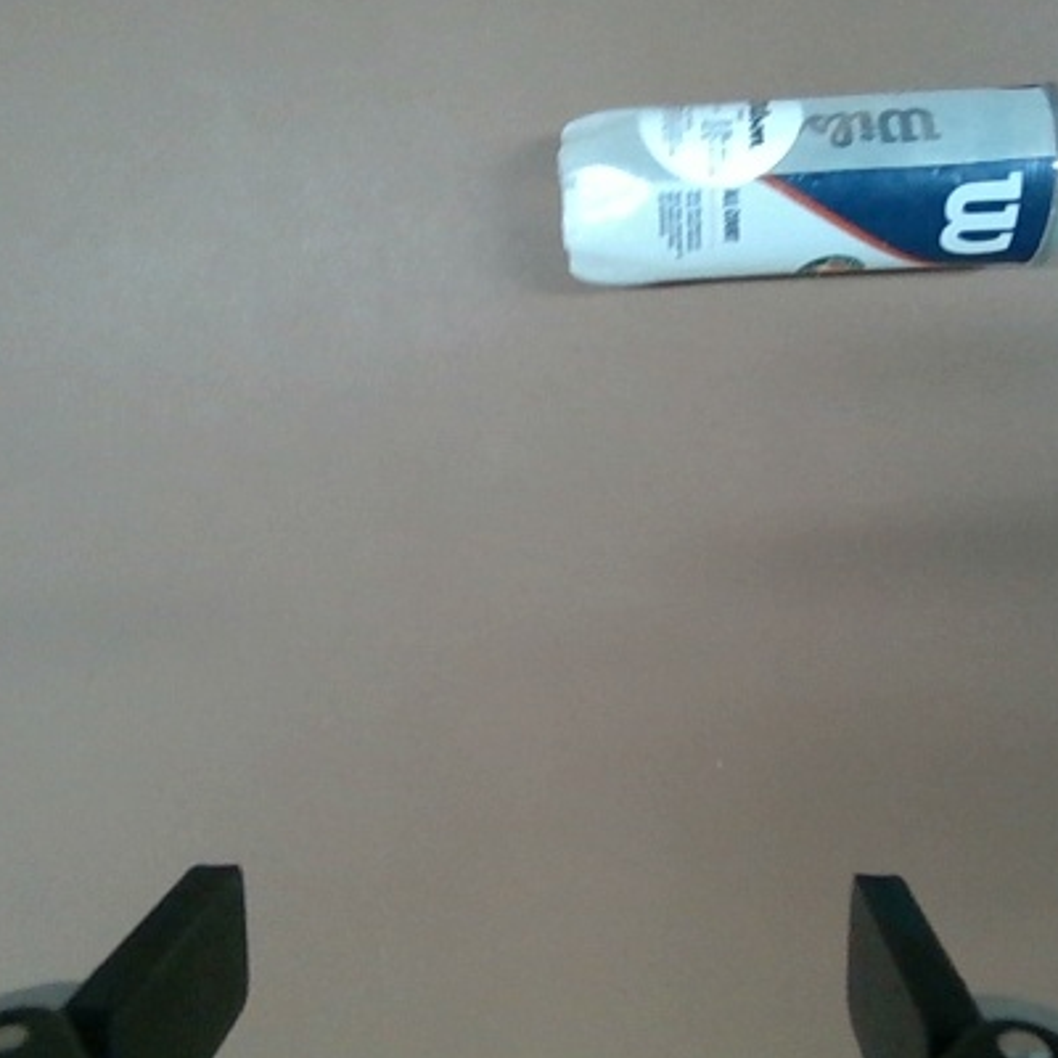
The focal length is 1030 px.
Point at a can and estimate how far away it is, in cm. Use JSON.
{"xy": [932, 178], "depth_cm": 42.1}
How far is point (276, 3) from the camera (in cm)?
48.6
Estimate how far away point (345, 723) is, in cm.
57.4
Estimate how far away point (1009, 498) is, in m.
0.53
